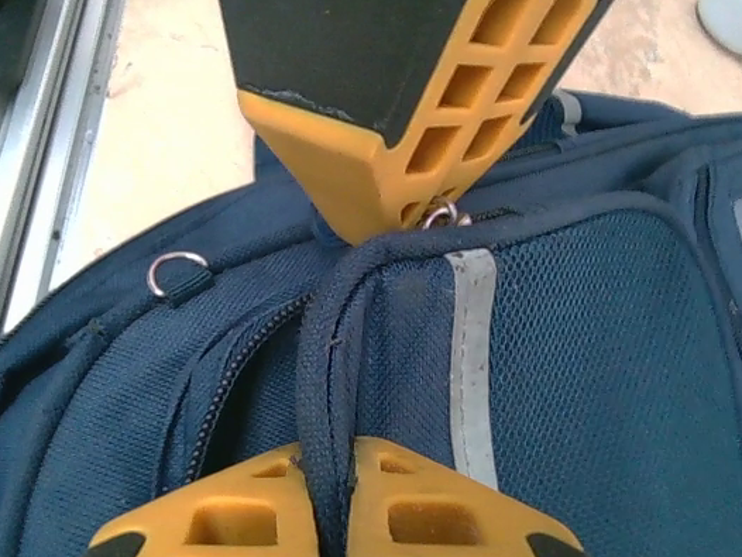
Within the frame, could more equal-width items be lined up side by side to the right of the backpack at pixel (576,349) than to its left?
no

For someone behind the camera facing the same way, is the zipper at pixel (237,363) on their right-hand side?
no

